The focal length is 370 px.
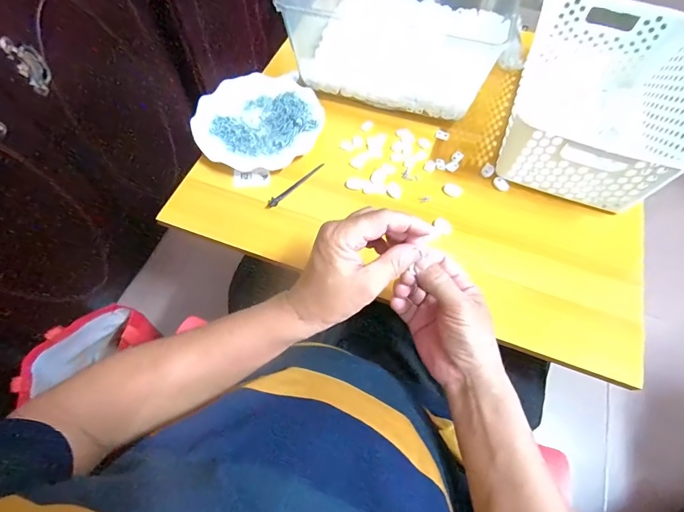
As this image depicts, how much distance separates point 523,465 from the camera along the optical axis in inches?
11.62

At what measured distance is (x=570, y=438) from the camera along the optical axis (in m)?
0.905

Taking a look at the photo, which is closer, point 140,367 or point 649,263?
point 140,367

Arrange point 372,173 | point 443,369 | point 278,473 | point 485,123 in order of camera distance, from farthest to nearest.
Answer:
point 485,123
point 372,173
point 443,369
point 278,473

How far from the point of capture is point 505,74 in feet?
2.002

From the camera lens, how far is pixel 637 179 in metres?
0.430

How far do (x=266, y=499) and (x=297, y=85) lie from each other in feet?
1.770

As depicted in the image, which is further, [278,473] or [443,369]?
[443,369]

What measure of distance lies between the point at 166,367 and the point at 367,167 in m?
0.357

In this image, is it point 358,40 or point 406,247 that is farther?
point 358,40

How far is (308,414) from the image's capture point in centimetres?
31.9

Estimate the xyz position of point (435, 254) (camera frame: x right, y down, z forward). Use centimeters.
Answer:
(9.0, -0.2, 36.1)

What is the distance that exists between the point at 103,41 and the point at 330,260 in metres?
0.690

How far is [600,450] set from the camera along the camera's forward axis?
0.822m

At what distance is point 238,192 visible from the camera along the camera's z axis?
0.506 metres

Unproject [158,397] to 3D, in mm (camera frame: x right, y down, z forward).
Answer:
(-154, 119, 314)

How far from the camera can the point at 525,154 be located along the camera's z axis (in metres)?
0.464

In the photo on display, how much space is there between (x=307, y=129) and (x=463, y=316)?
0.359 meters

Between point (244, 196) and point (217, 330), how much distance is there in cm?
23.3

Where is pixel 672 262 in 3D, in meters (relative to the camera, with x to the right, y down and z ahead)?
(1.305, 0.024, 1.472)

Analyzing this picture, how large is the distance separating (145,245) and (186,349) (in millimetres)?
746

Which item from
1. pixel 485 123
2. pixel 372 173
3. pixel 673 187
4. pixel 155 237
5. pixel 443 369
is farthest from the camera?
pixel 673 187

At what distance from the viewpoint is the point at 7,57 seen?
54.6 centimetres
